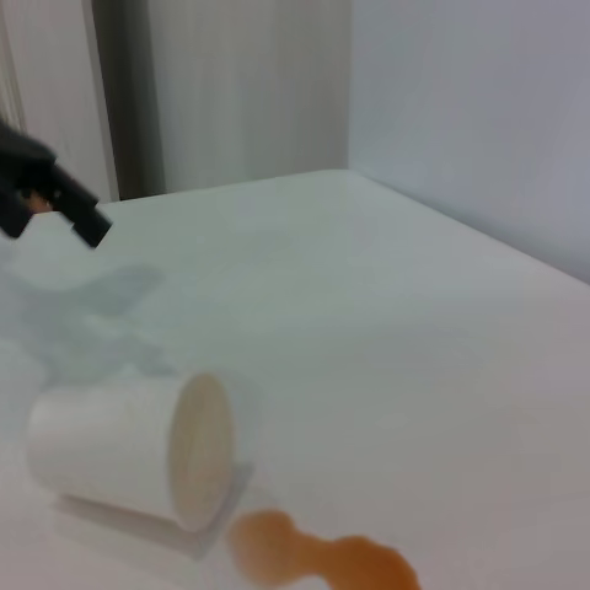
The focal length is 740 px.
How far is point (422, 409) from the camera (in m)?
0.426
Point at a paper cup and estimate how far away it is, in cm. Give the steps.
Location: (145, 445)
Endpoints: (130, 381), (130, 509)
Apparent size = 509 - 381 = 128 px
Physical size ≈ 5.6 cm
Depth = focal length · physical size / apparent size = 740 · 5.6 / 128 = 32.4 cm
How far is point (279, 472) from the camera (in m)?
0.381
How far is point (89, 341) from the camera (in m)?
0.510
